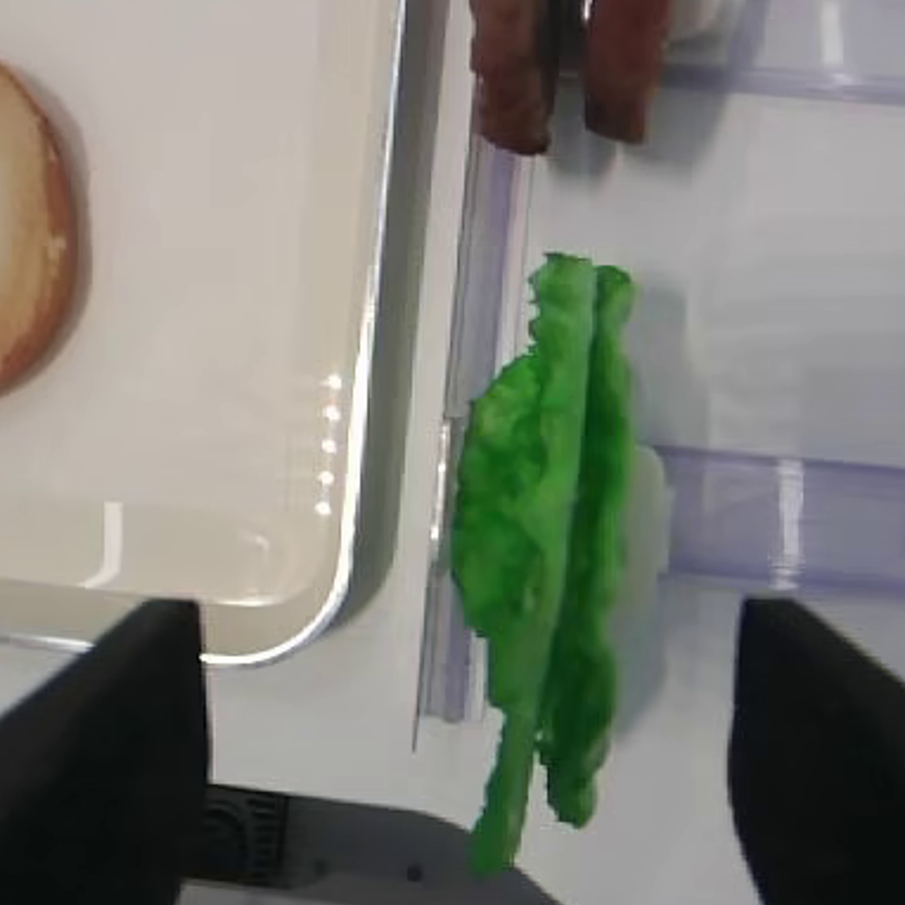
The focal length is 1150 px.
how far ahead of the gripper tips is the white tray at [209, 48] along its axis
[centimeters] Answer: Approx. 22 cm.
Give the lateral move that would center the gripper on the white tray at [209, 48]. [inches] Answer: It comes to 3 in left.
